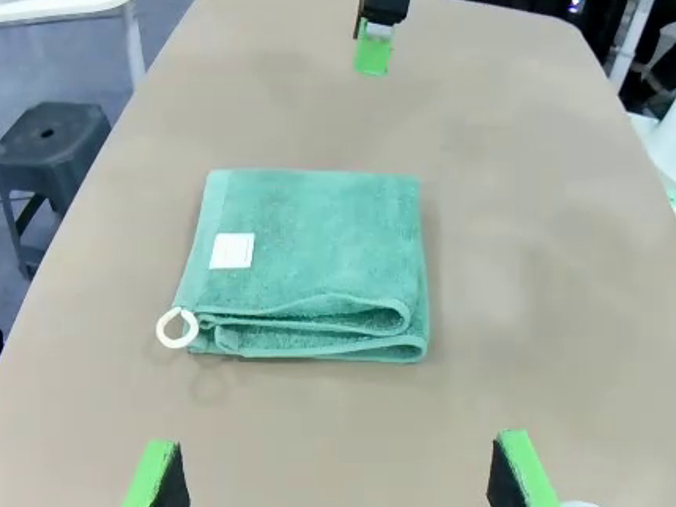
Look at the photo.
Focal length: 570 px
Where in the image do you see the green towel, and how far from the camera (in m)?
(306, 265), 0.434 m

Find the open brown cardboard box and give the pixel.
Not in the image.

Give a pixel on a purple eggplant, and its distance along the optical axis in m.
Not in frame.

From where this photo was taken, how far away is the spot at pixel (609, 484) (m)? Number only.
0.340

